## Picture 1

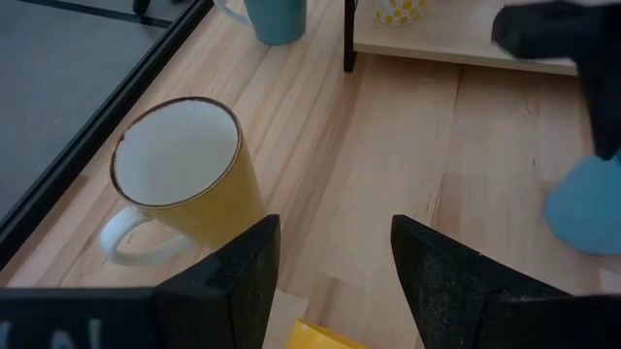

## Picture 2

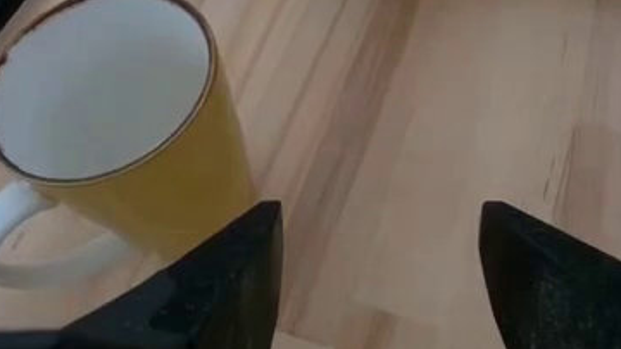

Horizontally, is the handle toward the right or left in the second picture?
Left.
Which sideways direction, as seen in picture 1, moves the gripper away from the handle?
Right.
